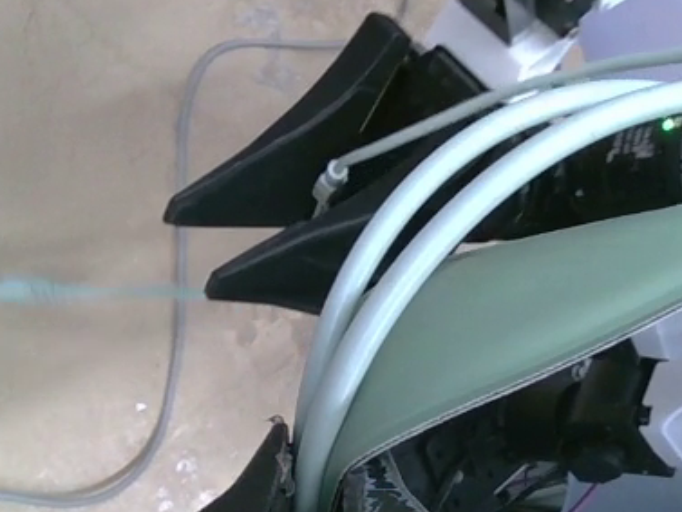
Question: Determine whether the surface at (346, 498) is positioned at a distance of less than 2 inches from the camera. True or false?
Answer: False

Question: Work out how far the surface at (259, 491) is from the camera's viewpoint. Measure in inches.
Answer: 4 inches, roughly.

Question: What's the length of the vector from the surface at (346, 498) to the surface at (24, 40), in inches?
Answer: That's roughly 15 inches.

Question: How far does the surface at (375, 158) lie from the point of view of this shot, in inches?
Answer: Looks like 12 inches.

